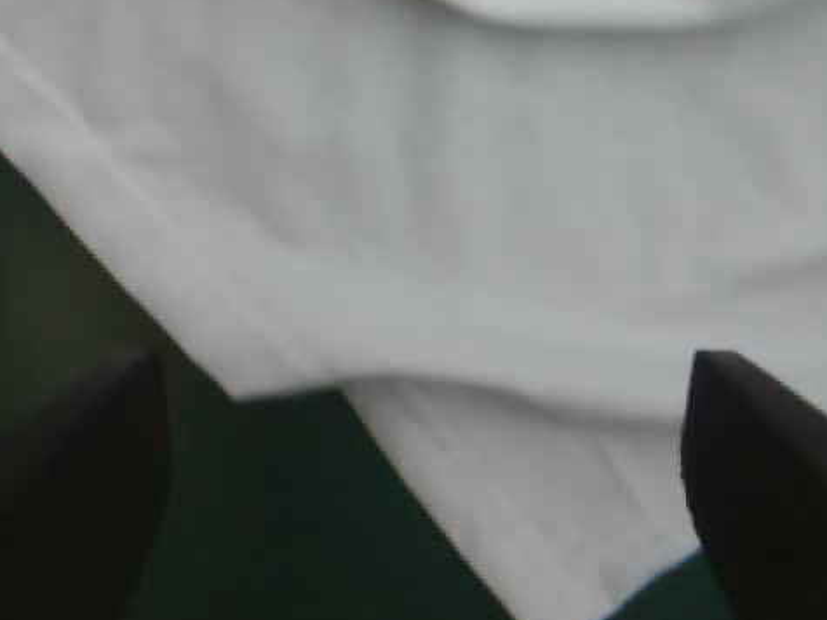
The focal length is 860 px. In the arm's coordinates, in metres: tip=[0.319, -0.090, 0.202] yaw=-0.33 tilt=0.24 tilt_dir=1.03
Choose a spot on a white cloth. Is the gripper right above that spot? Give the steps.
White cloth: pixel (488, 227)
Where the gripper would land: (407, 240)
Offset right in the picture ≈ 0.023 m
Offset up in the picture ≈ 0.003 m
Picture right, in the arm's axes = (cos(yaw), sin(yaw)) = (cos(-0.33), sin(-0.33)) = (0.946, -0.324)
Picture up, in the arm's axes = (-sin(yaw), cos(yaw)) = (0.324, 0.946)
Move = offset right · picture right + offset up · picture up = 0.023 · (0.946, -0.324) + 0.003 · (0.324, 0.946) = (0.023, -0.005) m
Target = tip + move = (0.319, -0.090) + (0.023, -0.005) = (0.342, -0.095) m
Distance to move = √(0.023² + (-0.005)²) = 0.024 m
Lined up (within 0.02 m)? 0.024 ≥ 0.02, so no
